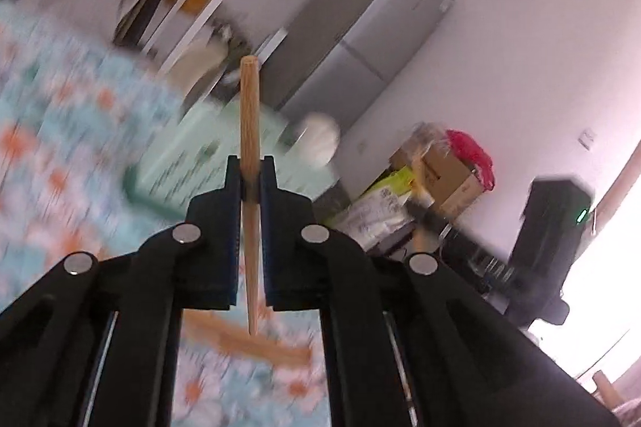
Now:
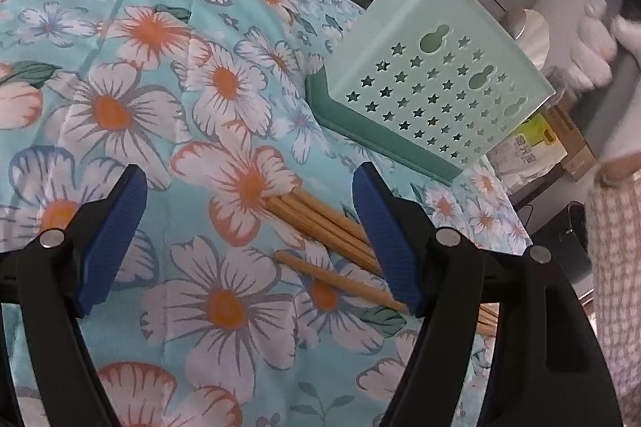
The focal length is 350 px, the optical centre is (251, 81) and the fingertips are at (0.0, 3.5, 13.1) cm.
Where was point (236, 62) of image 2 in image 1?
[69, 163]
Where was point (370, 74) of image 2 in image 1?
[166, 170]
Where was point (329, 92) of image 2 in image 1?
[139, 182]
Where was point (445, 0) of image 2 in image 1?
[215, 124]
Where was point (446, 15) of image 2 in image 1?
[217, 132]
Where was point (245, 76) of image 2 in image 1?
[74, 173]
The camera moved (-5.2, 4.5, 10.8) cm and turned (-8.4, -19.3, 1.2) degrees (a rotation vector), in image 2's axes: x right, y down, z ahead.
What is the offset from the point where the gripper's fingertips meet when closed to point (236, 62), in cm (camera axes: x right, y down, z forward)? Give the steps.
Match in image 1: (69, 163)
Lens distortion: too large to triangulate
Depth by eye ≈ 21.6 cm
Right of the camera = (x − centre x) × depth / focal length = (236 − 251) × 21.6 / 350 = -0.9 cm
Down from the camera = (y − centre y) × depth / focal length = (62 − 81) × 21.6 / 350 = -1.2 cm
From the fingertips = (right, down, depth) − fingertips = (-0.9, -1.2, 21.6) − (0.0, 3.5, 13.1) = (-0.9, -4.7, 8.5) cm
Between the fingers? no
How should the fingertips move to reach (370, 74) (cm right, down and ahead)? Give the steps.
Match in image 1: (166, 170)
Lens distortion: too large to triangulate
Depth by eye ≈ 23.3 cm
Right of the camera ≈ 8.3 cm
Down from the camera ≈ -0.5 cm
From the fingertips = (right, down, depth) − fingertips = (8.3, -0.5, 23.3) − (0.0, 3.5, 13.1) = (8.3, -4.0, 10.2) cm
Between the fingers? no
